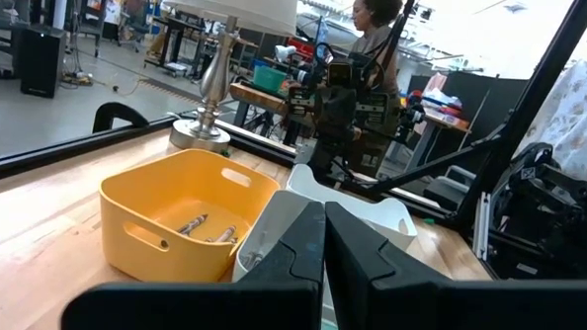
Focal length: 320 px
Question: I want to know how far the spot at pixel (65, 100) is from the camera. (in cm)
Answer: roughly 314.1cm

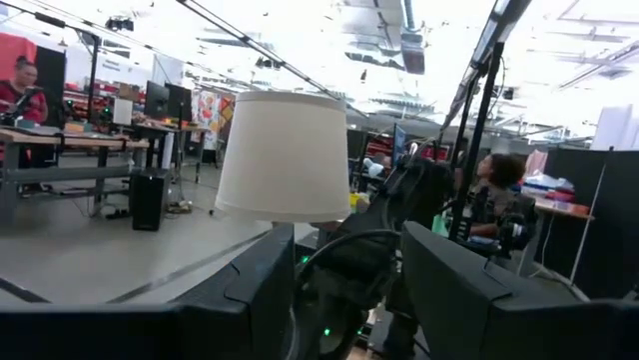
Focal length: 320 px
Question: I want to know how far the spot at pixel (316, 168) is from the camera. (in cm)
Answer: roughly 53.1cm

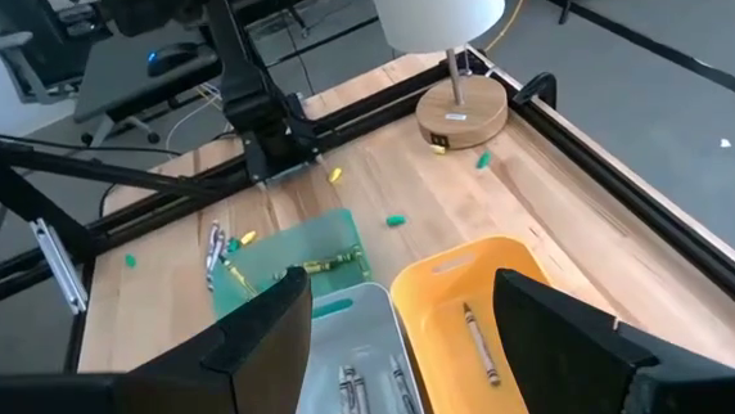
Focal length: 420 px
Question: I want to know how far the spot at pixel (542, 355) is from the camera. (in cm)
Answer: roughly 8.1cm

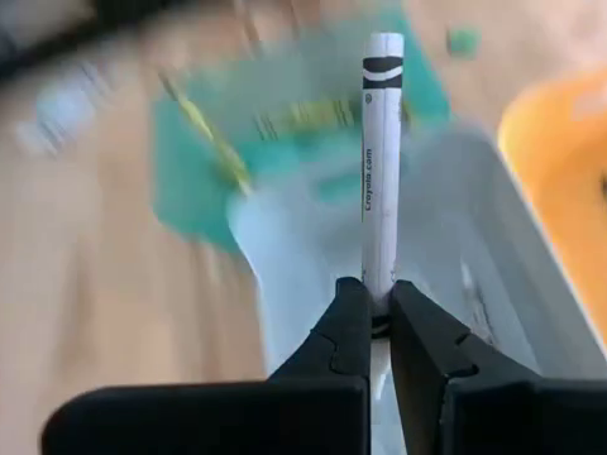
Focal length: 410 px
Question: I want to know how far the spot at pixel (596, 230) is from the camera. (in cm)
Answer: roughly 22.3cm

